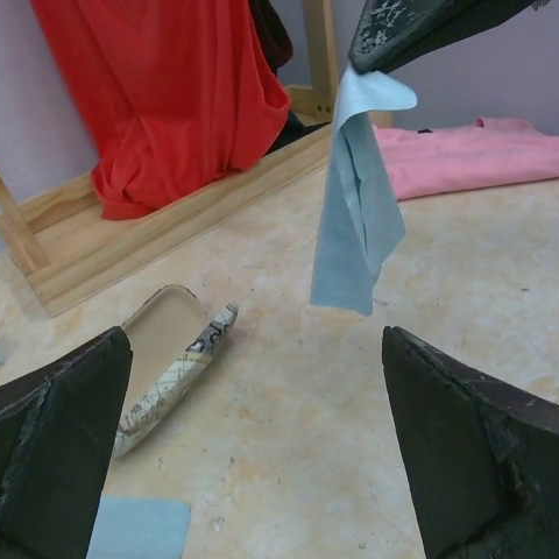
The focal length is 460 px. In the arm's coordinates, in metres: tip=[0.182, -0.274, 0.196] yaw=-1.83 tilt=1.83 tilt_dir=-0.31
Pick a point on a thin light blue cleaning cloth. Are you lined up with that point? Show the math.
Thin light blue cleaning cloth: pixel (134, 529)
Where the gripper would land if lowered vertically: below the picture
Gap right in the picture ≈ -0.119 m
Gap up in the picture ≈ 0.036 m
Picture right, in the arm's axes = (cos(yaw), sin(yaw)) = (cos(-1.83), sin(-1.83)) = (-0.256, -0.967)
Picture up, in the arm's axes = (-sin(yaw), cos(yaw)) = (0.967, -0.256)
Move = gap right × picture right + gap up × picture up = -0.119 × (-0.256, -0.967) + 0.036 × (0.967, -0.256) = (0.065, 0.106) m
Target = tip + move = (0.182, -0.274) + (0.065, 0.106) = (0.247, -0.168) m
Length of the move = √(0.065² + 0.106²) = 0.124 m
Lined up (within 0.02 m)? 0.124 ≥ 0.02, so no
